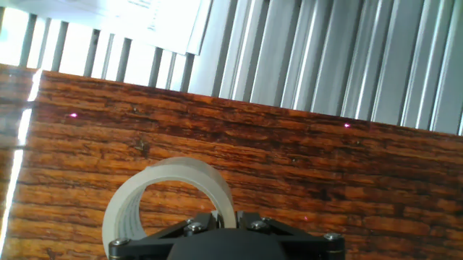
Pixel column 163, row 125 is 0 millimetres above the tabletop.
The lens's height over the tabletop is 415 millimetres.
